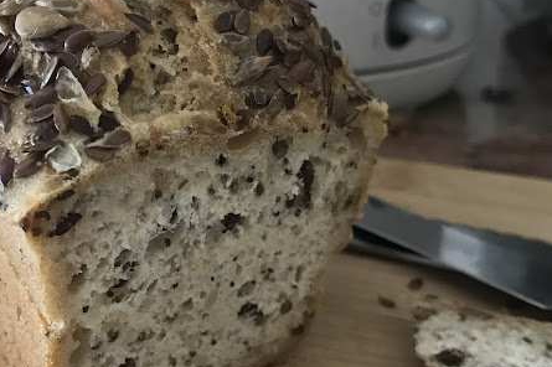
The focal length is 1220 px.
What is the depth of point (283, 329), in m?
0.304
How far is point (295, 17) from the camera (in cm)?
27.9
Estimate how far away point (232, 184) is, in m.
0.271
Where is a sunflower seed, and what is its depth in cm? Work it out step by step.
Location: (39, 21)
Edge pixels: (15, 24), (67, 20)
Span in pixels = √((67 − 15)² + (24 − 20)²) = 52 px
Actual span ≈ 1.1 cm
Depth = focal length × actual span / span in pixels = 1220 × 1.1 / 52 = 25.8 cm
